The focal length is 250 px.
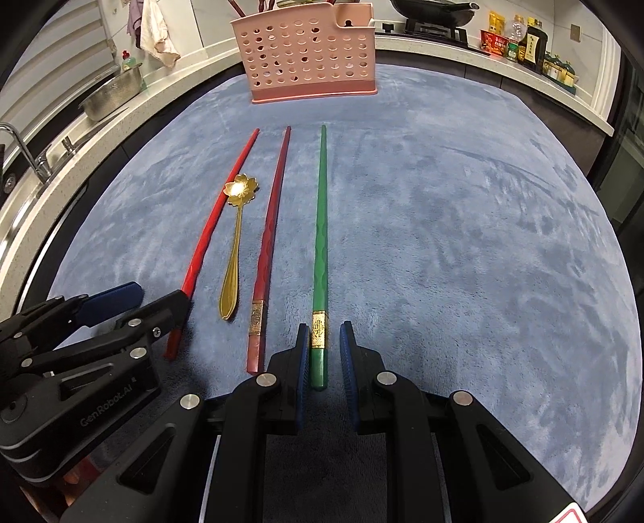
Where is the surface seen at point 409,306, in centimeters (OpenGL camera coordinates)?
(4.6, -2.0, -12.9)

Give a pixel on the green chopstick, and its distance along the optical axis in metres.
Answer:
[320, 249], 0.153 metres

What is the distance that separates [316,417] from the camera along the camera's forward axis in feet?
0.34

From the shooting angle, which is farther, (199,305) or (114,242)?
(114,242)

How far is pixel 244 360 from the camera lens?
4.85 inches

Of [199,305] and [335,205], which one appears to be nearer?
[199,305]

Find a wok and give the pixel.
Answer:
[435,12]

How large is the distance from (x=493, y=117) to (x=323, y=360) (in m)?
0.38

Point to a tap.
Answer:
(23, 153)

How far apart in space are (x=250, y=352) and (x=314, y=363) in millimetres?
34

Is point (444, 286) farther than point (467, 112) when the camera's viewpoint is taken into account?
No

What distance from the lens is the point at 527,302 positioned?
11.7cm

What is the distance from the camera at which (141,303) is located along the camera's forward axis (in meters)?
0.15

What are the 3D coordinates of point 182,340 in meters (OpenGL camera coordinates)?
(-0.087, -0.043, -0.132)

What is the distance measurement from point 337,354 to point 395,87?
38.1 cm

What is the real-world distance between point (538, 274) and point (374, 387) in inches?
5.69

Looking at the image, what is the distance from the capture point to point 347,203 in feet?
0.56

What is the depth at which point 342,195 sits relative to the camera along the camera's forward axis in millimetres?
177

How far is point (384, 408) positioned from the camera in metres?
0.07

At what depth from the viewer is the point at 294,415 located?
0.07m
